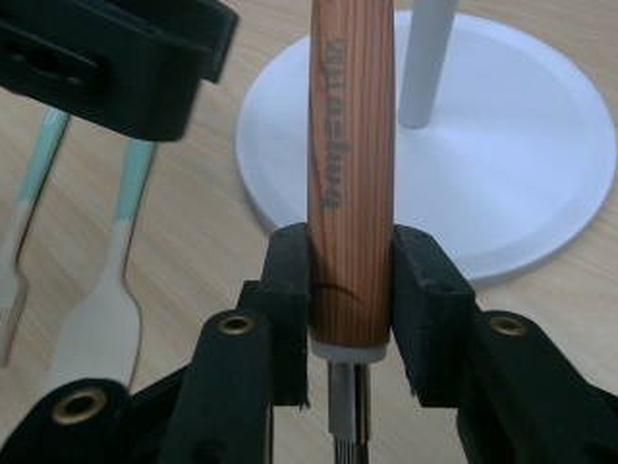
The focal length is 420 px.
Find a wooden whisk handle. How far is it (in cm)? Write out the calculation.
Pixel: (350, 145)
Endpoints: (307, 178), (392, 179)
Size in the image = √((392 − 307)² + (179 − 178)²) = 85 px
Real size ≈ 1.7 cm
Depth = focal length × real size ÷ size in the image = 420 × 1.7 ÷ 85 = 8.4 cm
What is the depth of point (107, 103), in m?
0.091
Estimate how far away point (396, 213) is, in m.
0.210
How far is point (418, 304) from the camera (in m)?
0.069
